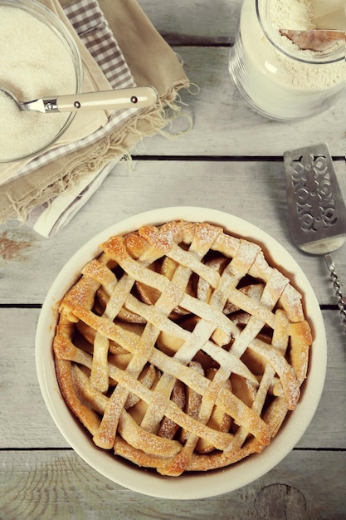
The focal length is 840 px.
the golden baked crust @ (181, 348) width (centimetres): 23.4
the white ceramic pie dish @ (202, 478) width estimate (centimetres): 27.1
